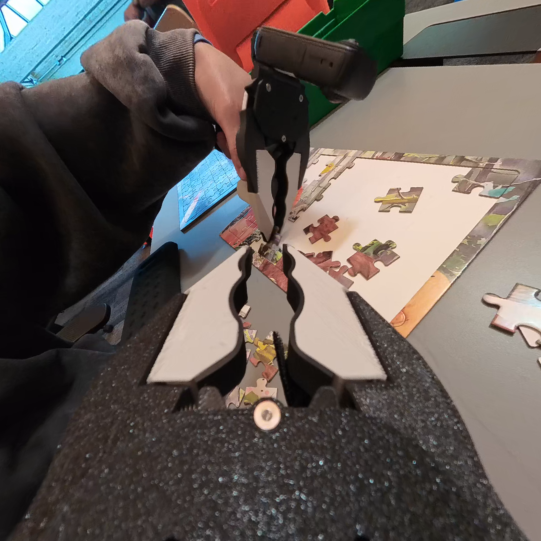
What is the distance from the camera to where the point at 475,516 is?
0.126 ft

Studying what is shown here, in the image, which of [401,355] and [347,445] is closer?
[347,445]

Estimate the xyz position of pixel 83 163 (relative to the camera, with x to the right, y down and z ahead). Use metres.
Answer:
(-0.211, -0.120, 0.256)

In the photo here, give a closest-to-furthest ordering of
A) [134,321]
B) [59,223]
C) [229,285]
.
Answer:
[229,285], [59,223], [134,321]

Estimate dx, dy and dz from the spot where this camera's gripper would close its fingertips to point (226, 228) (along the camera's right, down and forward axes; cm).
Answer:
(-7.2, -5.5, 22.5)

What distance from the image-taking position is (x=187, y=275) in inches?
14.12

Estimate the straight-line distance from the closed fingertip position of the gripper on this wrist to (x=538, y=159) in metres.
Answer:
0.24

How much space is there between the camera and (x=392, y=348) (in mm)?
71

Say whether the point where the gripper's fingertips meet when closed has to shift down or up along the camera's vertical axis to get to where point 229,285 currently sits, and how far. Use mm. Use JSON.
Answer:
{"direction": "down", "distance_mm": 22}

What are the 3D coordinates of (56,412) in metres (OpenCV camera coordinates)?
(-0.282, 0.187, 0.299)

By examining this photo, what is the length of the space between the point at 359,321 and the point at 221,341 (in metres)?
0.05

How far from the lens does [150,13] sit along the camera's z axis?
1218 mm

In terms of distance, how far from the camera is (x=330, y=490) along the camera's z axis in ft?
0.14

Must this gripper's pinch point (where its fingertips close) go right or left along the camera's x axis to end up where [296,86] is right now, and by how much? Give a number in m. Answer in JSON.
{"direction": "right", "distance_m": 0.026}

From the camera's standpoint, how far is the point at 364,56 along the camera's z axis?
0.15 m

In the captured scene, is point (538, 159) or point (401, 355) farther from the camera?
point (538, 159)

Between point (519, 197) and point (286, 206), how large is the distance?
19.9 cm

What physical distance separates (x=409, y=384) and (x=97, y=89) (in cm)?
34.1

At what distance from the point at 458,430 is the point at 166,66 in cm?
33.7

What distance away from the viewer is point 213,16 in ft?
1.67

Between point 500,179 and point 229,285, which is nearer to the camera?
point 229,285

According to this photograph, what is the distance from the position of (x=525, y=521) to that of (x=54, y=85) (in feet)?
1.53

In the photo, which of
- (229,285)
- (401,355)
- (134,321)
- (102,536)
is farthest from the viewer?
(134,321)

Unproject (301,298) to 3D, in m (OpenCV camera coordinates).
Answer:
(0.013, 0.012, 0.094)

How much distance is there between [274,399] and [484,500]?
148 millimetres

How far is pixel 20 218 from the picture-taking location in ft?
0.82

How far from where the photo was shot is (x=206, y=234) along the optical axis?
0.40 m
